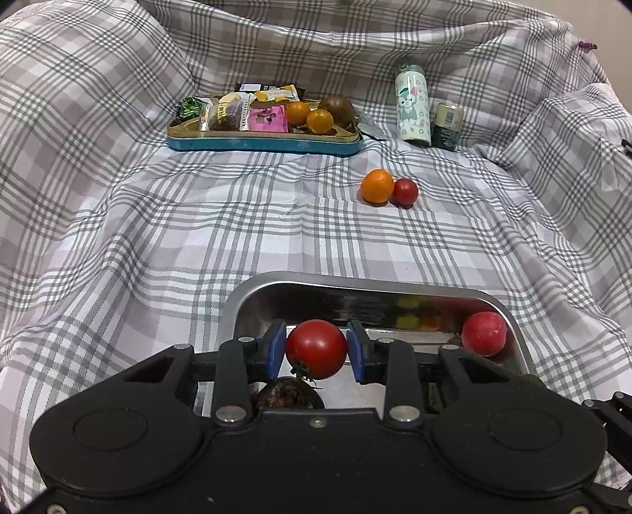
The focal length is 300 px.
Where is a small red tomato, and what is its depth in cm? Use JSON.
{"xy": [405, 191], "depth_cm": 33.5}
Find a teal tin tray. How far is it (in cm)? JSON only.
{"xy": [260, 141], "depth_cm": 39.3}
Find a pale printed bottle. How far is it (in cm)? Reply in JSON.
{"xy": [412, 106], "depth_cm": 48.0}
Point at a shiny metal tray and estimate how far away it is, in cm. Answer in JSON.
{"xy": [356, 282], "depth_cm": 23.4}
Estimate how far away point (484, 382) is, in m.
0.077
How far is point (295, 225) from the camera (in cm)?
29.4
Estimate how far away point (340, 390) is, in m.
0.205
